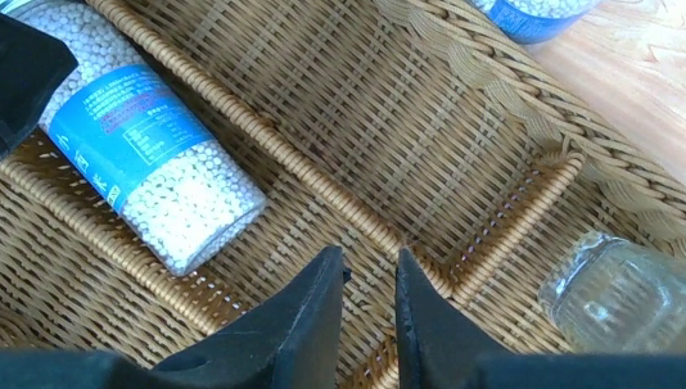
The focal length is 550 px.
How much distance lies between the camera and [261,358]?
0.077m

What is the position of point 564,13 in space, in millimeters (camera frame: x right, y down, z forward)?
(84, -69, 202)

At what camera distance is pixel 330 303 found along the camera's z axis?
0.418 feet

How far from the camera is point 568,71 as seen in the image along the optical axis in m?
0.294

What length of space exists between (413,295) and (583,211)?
0.218 meters

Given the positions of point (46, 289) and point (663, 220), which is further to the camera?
point (46, 289)

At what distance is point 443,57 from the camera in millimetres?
284

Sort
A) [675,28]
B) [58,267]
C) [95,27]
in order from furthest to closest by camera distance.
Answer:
[58,267] > [675,28] > [95,27]

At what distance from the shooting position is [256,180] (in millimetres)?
309

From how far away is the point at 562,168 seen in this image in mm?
243

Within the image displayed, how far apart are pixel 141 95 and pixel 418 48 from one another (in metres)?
0.140

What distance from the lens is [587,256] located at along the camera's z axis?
0.263 metres

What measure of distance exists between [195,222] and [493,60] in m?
0.154

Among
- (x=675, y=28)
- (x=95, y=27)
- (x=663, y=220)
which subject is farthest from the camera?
(x=675, y=28)

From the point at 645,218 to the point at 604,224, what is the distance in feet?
0.098

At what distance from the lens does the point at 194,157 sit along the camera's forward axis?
26.0 centimetres

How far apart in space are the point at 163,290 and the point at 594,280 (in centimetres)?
19.8

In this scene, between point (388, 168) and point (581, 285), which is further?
point (388, 168)

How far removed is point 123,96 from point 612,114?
0.250 metres

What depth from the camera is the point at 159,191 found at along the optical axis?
0.841 feet

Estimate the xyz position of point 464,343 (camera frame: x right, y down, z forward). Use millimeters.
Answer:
(18, 22, 82)

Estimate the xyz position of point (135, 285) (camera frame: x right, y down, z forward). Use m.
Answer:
(-0.114, 0.050, 0.315)

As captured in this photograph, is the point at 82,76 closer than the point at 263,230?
Yes
